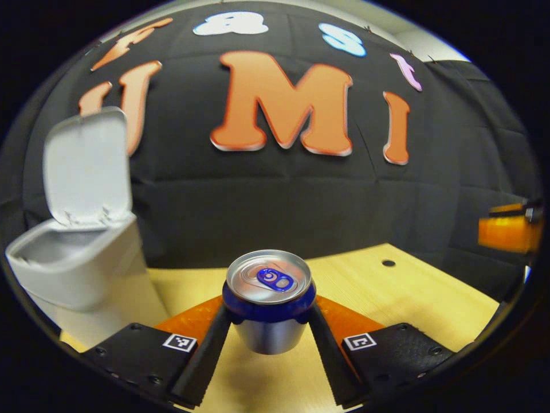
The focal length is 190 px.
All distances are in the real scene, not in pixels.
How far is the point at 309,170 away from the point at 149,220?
46.8cm

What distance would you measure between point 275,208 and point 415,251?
0.911 metres

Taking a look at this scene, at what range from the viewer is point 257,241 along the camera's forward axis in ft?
1.754

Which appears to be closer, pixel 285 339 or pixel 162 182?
pixel 285 339

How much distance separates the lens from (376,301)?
1.244ft

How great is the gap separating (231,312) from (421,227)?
1045 millimetres

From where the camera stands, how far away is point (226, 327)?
0.316 feet

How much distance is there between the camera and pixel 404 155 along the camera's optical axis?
53.0cm

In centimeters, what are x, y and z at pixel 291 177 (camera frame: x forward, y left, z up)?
(47.4, -4.3, 8.6)

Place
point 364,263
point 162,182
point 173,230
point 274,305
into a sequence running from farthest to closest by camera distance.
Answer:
1. point 364,263
2. point 173,230
3. point 162,182
4. point 274,305

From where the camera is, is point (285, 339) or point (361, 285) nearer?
point (285, 339)

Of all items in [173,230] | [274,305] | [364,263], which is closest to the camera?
[274,305]

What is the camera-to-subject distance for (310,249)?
0.598 m

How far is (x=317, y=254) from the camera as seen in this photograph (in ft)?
2.027

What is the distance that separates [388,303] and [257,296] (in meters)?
0.478

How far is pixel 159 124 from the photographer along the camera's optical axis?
1.109ft

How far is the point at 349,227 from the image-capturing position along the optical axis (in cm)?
59.7

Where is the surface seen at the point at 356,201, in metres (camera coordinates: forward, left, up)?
(0.554, -0.263, 0.019)

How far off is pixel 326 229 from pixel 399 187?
0.350m

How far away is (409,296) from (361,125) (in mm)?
584

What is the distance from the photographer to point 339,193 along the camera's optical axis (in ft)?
1.733

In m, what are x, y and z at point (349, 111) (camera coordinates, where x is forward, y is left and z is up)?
(0.429, -0.215, 0.308)

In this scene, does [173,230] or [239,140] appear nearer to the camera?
[239,140]
